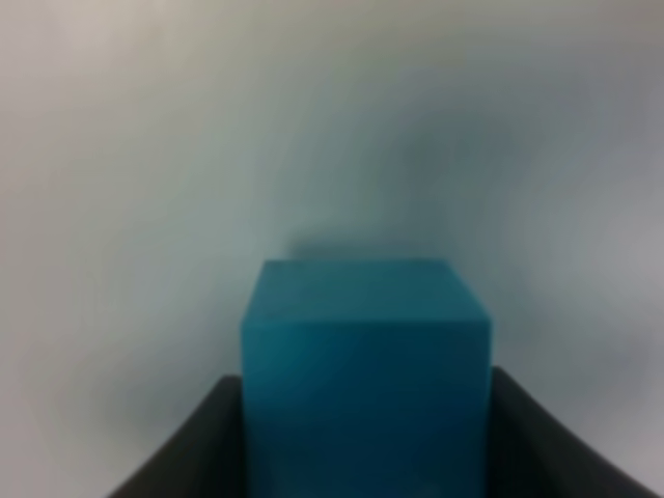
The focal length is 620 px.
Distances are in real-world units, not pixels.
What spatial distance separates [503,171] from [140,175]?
89mm

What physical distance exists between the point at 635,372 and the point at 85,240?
0.155m

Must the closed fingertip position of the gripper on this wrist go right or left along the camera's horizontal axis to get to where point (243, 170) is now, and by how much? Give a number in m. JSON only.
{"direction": "left", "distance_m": 0.025}

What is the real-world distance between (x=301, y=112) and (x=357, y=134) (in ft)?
0.048

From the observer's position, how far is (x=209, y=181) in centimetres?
14.7

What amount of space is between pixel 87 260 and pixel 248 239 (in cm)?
3.8

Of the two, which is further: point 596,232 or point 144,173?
point 596,232

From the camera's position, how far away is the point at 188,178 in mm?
147

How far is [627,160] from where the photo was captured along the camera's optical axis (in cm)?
16.4

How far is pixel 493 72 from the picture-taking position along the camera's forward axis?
0.152 m

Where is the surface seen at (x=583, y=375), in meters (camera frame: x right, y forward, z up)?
(0.073, 0.181, -0.035)

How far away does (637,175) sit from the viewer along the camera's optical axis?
166mm

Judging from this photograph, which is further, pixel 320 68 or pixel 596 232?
pixel 596 232

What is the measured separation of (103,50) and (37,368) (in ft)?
0.253

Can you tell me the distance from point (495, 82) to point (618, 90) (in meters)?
0.033

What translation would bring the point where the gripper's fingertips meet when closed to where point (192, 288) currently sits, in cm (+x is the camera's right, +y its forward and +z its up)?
(-3.9, 3.5, 2.2)

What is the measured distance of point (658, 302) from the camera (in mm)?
179

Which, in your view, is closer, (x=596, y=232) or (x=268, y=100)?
(x=268, y=100)

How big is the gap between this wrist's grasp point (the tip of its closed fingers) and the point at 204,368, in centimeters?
5.5

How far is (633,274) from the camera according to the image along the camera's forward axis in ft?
0.572

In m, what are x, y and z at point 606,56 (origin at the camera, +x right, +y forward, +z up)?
(0.068, 0.155, 0.048)

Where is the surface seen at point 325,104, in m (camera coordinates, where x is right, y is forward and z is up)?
(-0.001, 0.147, 0.035)

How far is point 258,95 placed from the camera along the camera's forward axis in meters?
0.144

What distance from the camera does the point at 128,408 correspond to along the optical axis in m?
0.110
